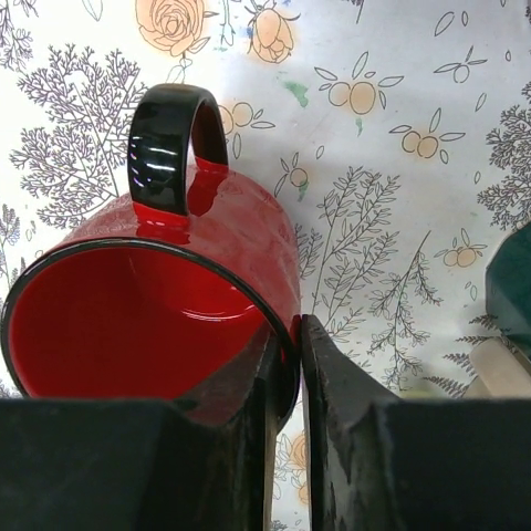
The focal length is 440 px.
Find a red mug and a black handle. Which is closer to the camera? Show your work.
Red mug: at (157, 290), depth ≈ 18.0 cm
Black handle: at (174, 115), depth ≈ 10.4 cm
Comparison: 10.4 < 18.0
Closer: black handle
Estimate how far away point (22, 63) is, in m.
0.17
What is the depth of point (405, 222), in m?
0.21
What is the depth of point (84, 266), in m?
0.15
